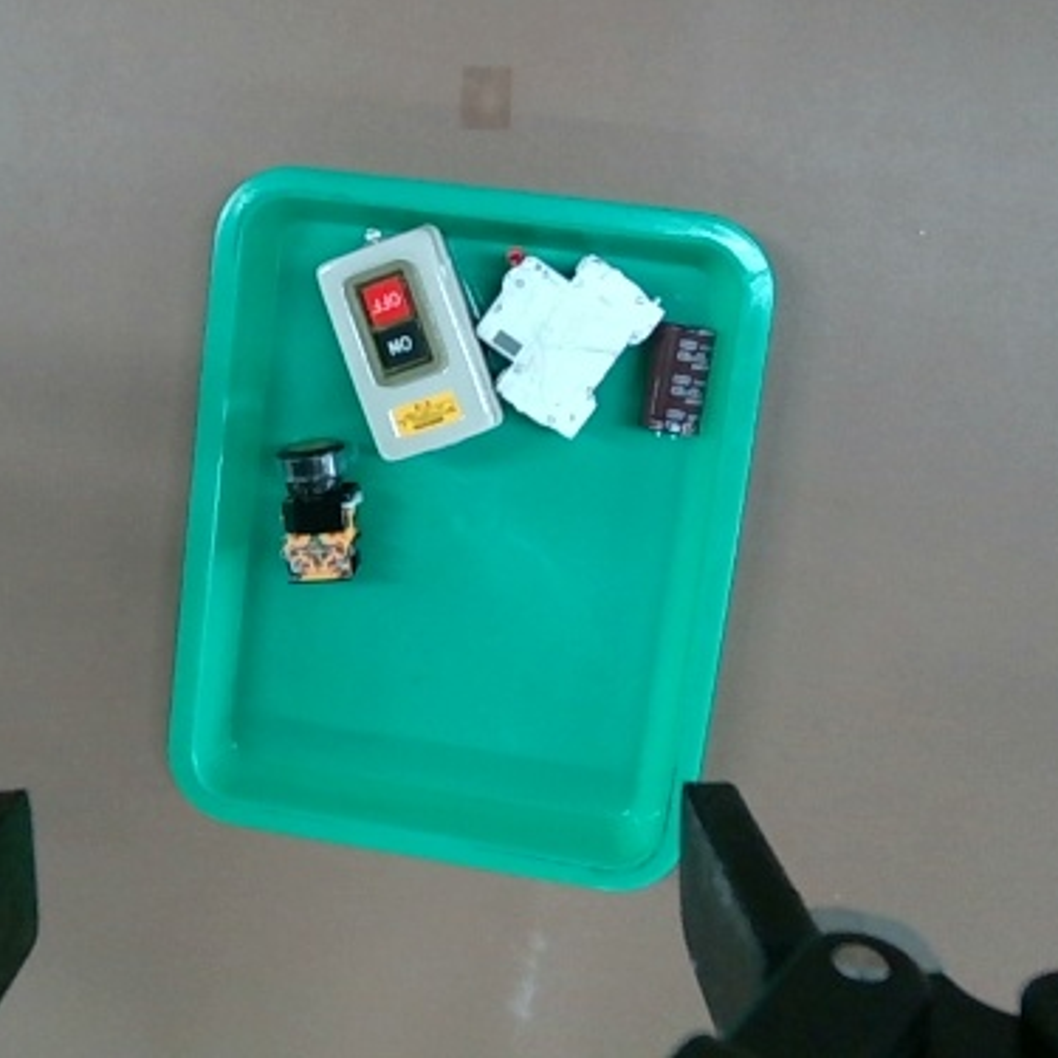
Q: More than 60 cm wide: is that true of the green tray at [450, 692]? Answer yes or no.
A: no
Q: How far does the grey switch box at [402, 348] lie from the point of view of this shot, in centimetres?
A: I'd say 49.2 cm.
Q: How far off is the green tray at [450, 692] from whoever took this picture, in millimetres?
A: I'd estimate 562 mm.
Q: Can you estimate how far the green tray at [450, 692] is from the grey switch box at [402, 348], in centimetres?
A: My estimate is 18.9 cm.
